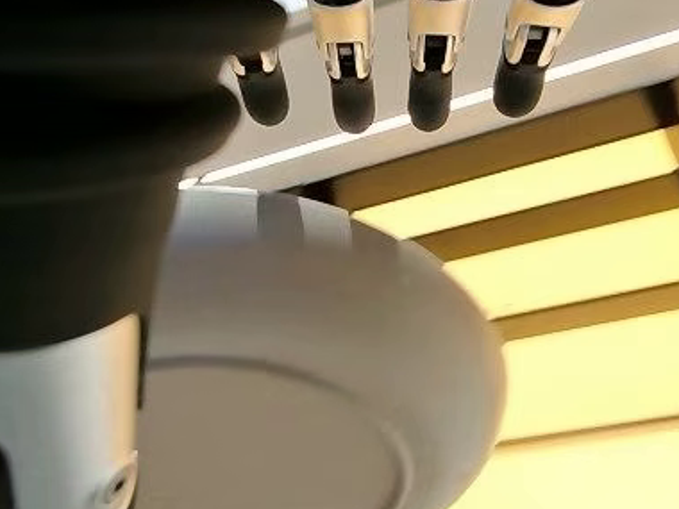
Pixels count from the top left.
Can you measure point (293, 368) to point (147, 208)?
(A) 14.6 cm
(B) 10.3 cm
B
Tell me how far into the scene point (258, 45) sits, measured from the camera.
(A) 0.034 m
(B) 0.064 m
B
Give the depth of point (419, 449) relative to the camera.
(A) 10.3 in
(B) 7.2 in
B
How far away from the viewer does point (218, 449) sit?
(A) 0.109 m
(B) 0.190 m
B
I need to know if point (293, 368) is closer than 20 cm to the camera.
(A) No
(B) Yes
B
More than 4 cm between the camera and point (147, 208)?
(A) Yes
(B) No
A
